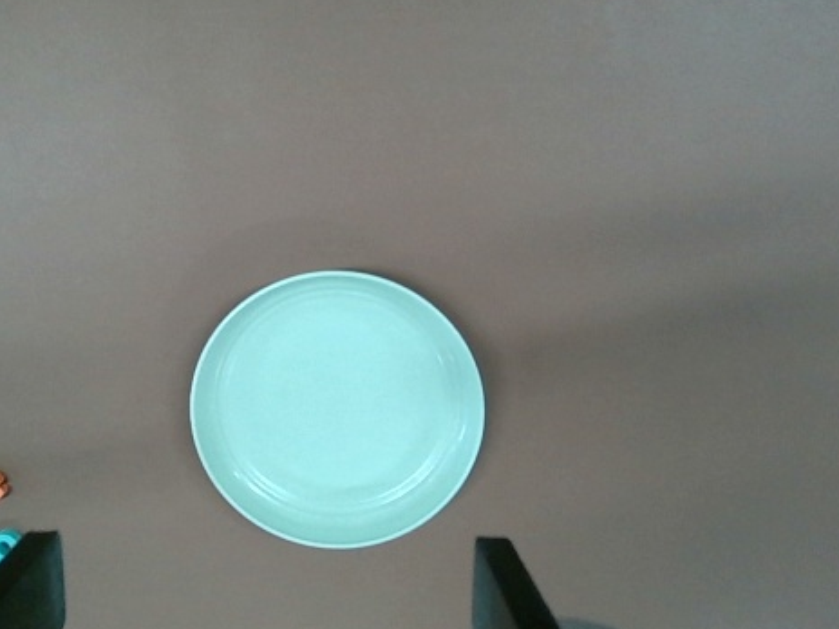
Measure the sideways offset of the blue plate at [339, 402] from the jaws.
right by 1 inch
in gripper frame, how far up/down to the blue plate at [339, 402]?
down by 2 inches
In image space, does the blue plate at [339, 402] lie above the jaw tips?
yes
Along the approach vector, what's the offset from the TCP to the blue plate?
approximately 13 inches
